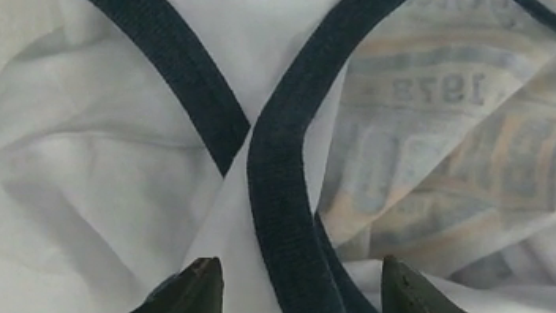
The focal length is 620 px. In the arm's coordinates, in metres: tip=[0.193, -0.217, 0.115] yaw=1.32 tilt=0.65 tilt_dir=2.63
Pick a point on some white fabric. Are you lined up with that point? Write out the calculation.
White fabric: at (78, 190)
Where the gripper would land, going straight down: (289, 255)
Offset right in the picture ≈ -0.063 m
Offset up in the picture ≈ 0.007 m
Picture right, in the arm's axes = (cos(yaw), sin(yaw)) = (cos(1.32), sin(1.32)) = (0.248, 0.969)
Picture up, in the arm's axes = (-sin(yaw), cos(yaw)) = (-0.969, 0.248)
Move = offset right × picture right + offset up × picture up = -0.063 × (0.248, 0.969) + 0.007 × (-0.969, 0.248) = (-0.022, -0.059) m
New position = tip + move = (0.193, -0.217) + (-0.022, -0.059) = (0.171, -0.276) m
Length of the move = √((-0.022)² + (-0.059)²) = 0.063 m
Lined up (within 0.02 m)? 0.063 ≥ 0.02, so no
